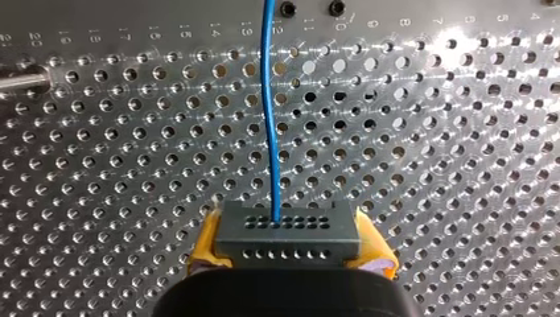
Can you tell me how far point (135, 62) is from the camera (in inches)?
10.44

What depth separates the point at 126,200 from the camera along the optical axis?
29.6cm

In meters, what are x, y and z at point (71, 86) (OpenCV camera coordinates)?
(-0.142, -0.056, 0.271)

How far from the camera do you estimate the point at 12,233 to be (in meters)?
0.308

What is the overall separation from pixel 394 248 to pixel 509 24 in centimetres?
16.9

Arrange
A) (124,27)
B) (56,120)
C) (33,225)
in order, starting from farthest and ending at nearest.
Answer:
(33,225) > (56,120) > (124,27)

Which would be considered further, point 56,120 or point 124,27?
point 56,120

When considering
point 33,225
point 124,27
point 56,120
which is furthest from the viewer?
point 33,225

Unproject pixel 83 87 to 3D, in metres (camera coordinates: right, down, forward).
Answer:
(-0.134, -0.056, 0.271)

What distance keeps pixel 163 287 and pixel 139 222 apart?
0.057 meters

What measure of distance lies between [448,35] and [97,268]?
30.6cm

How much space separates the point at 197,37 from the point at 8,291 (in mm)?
259

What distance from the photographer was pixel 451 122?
27.0 centimetres

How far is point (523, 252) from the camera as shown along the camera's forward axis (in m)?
0.298

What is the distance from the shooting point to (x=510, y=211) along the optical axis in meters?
0.288

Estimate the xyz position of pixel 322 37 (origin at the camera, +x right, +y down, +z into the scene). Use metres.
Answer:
(0.027, -0.085, 0.256)

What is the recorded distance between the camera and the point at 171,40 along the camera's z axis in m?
0.260

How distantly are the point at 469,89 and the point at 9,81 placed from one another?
28.6 cm

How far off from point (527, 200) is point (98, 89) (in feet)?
1.017

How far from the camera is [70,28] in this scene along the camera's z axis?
260mm

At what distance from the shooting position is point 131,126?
0.279 metres

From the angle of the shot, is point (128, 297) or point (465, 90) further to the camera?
point (128, 297)

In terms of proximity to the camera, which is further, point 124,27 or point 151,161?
point 151,161
